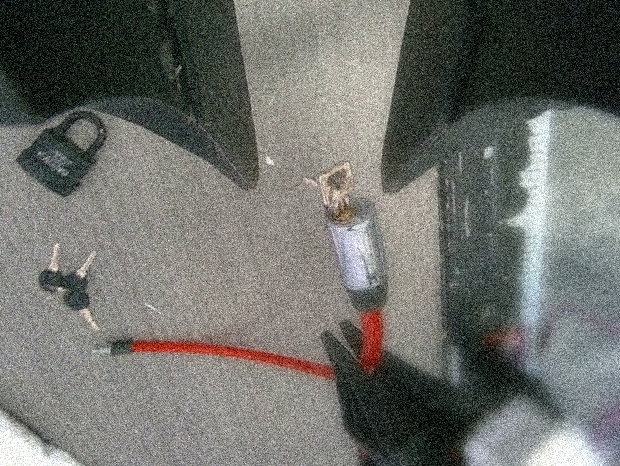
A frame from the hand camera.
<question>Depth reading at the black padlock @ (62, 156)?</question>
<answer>38.3 cm</answer>
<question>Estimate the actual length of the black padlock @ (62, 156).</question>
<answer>8.8 cm</answer>
